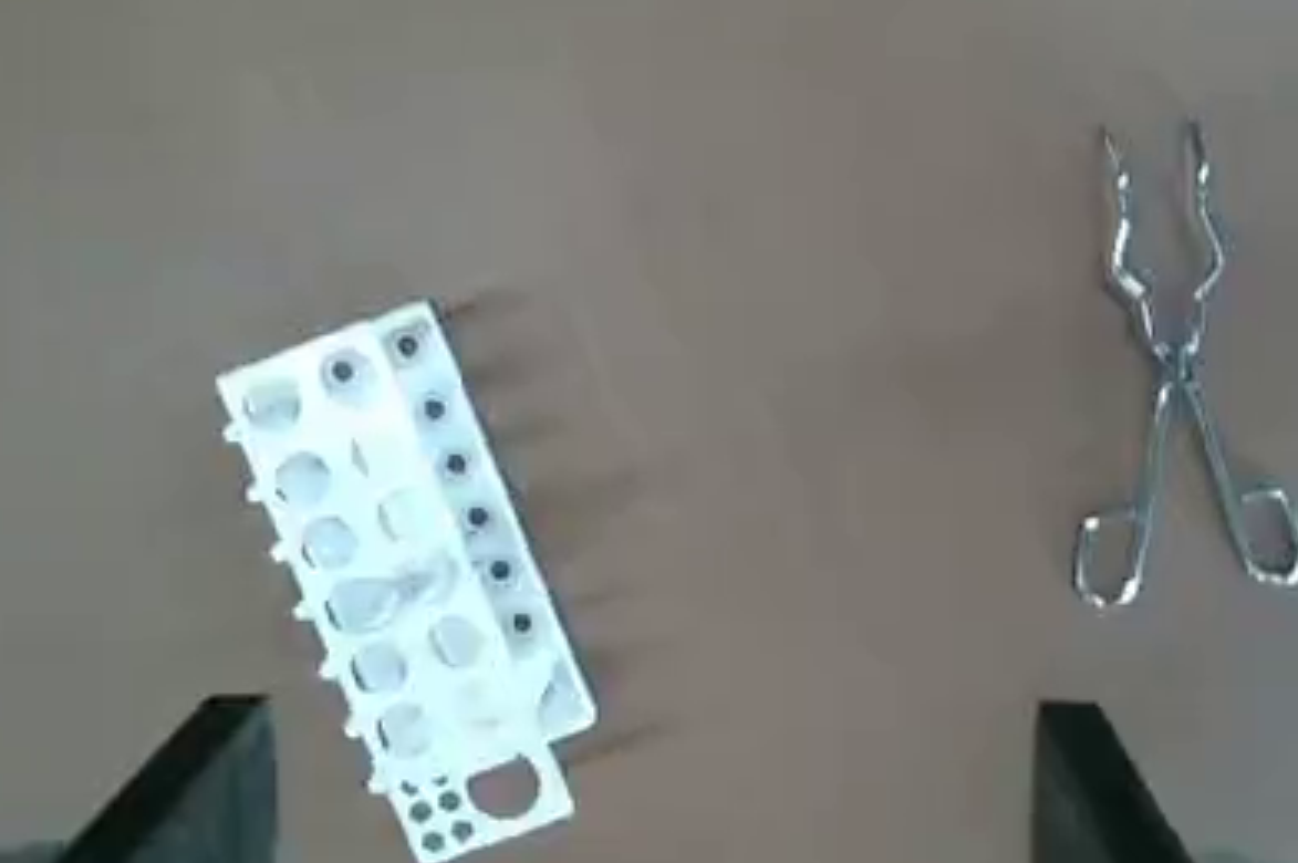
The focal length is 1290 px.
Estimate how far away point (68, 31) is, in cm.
60.0
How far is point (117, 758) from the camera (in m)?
0.630
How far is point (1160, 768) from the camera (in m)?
0.629
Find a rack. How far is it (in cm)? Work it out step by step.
Position in the image: (403, 585)
Endpoints: (316, 336), (519, 834)
Size in the image = sqrt((519 - 316)^2 + (834 - 336)^2) = 538 px
Physical size: about 22.3 cm
Depth = focal length * physical size / size in the image = 1290 * 22.3 / 538 = 53.5 cm
